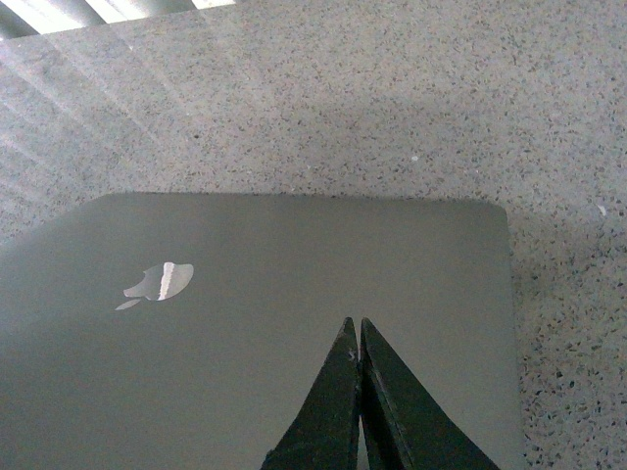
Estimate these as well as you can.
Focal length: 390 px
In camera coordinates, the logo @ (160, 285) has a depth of 262 mm.
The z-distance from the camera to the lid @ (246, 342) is 216 mm.
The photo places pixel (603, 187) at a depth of 204 mm.
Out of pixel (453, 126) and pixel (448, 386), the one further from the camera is pixel (453, 126).
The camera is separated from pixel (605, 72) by 228 mm.
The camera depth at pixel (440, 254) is 208 mm.
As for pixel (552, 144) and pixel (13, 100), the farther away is pixel (13, 100).
